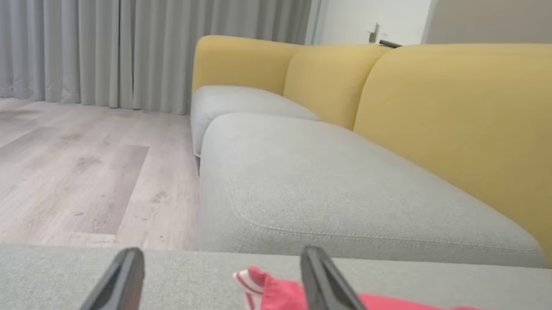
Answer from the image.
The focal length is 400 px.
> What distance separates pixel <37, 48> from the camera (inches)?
I'd estimate 128.6 in.
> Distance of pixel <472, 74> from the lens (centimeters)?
Depth: 111.4 cm.
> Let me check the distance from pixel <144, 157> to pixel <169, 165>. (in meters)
Roughly 0.182 m in a straight line.
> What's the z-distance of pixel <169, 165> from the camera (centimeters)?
Maybe 199.2 cm.
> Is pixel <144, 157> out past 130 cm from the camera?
Yes.
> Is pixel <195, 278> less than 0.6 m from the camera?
Yes.
